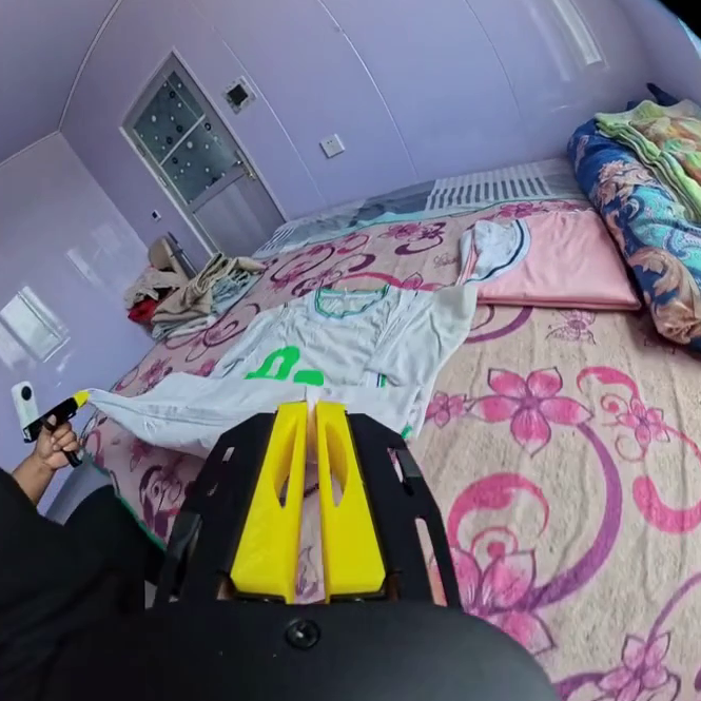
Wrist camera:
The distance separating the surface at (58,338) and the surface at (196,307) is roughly 2211 mm.
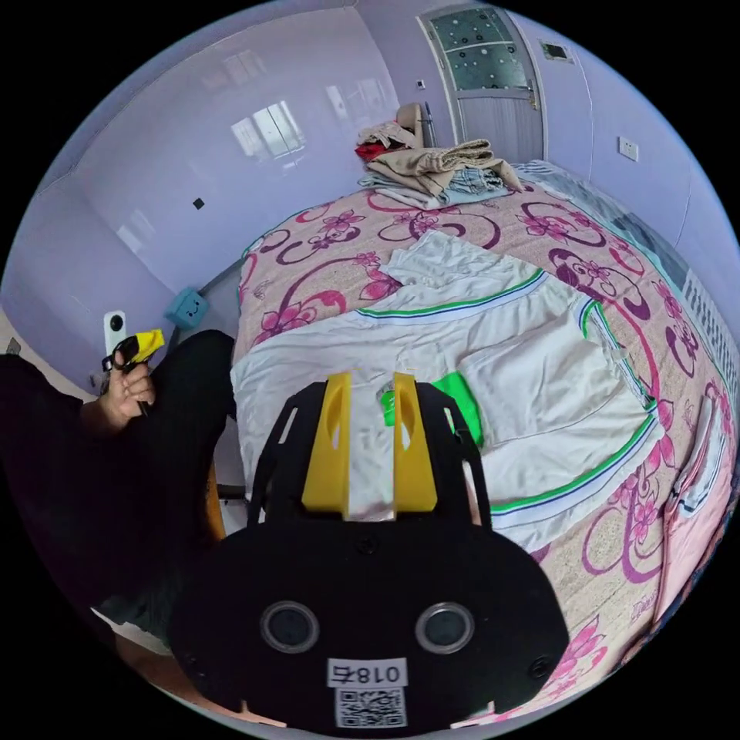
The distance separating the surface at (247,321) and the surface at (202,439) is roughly 261 mm.
